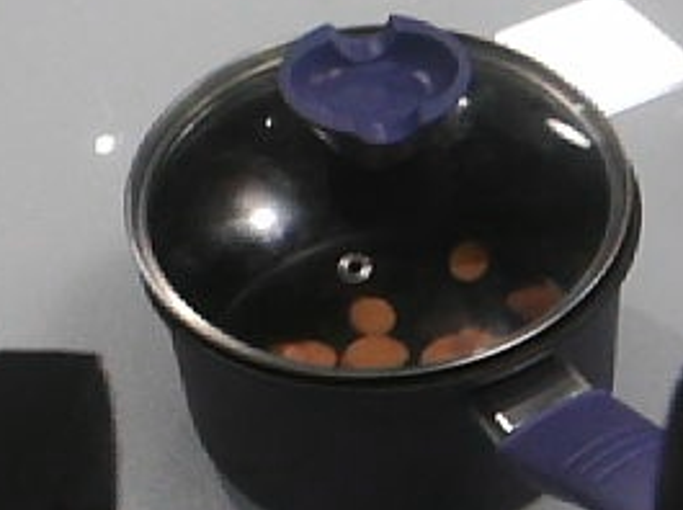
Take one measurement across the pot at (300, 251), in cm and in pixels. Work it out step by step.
True size ≈ 15.7 cm
Opposite edges: (176, 357), (634, 193)
Apparent size = √((634 − 176)² + (357 − 193)²) = 486 px
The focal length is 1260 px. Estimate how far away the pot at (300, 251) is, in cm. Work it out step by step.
Depth = focal length × true size ÷ apparent size = 1260 × 15.7 ÷ 486 = 40.7 cm
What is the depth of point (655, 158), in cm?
56.3
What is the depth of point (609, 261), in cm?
39.3
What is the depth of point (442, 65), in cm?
40.3
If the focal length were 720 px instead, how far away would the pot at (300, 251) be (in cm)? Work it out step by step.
Depth = focal length × true size ÷ apparent size = 720 × 15.7 ÷ 486 = 23.3 cm
